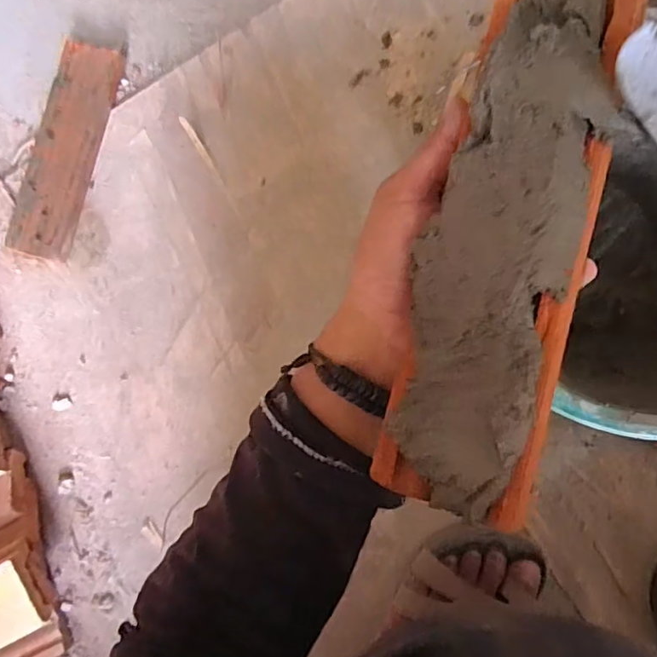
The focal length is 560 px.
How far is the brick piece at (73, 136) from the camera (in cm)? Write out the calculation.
Edge pixels: (99, 43), (32, 256)
Physical span: about 22.9 cm
Span in the image = sqrt((99 - 32)^2 + (256 - 43)^2) = 223 px
Distance = focal length * physical span / span in the image = 560 * 22.9 / 223 = 57.5 cm
